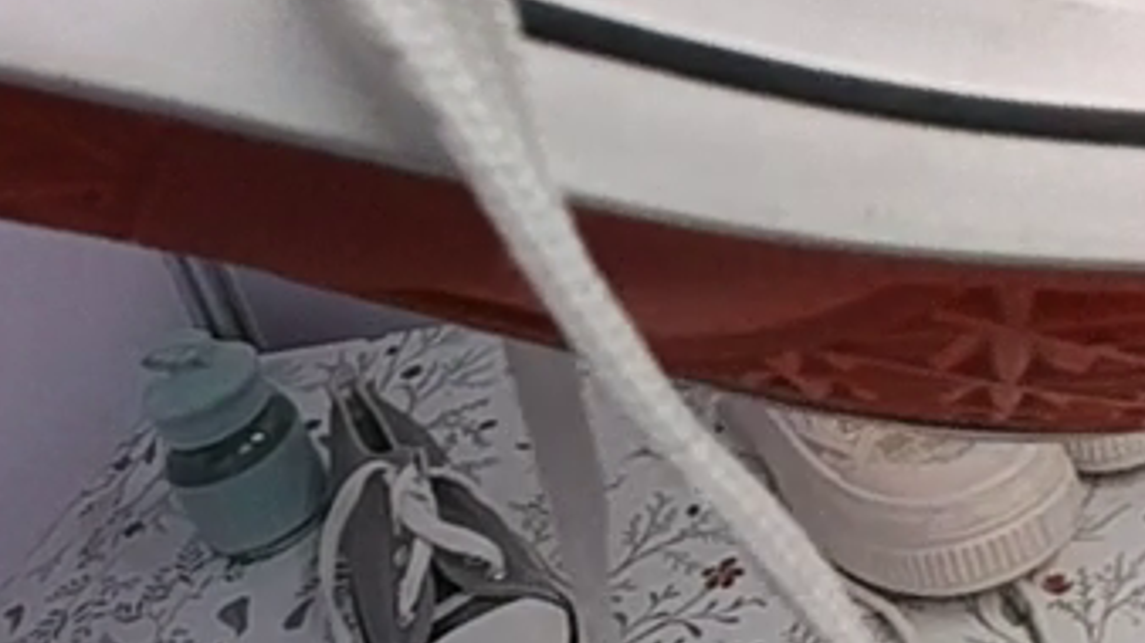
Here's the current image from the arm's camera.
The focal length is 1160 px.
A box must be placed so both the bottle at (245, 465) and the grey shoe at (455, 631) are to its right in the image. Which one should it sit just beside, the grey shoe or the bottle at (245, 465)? the bottle
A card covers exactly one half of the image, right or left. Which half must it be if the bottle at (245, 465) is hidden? left
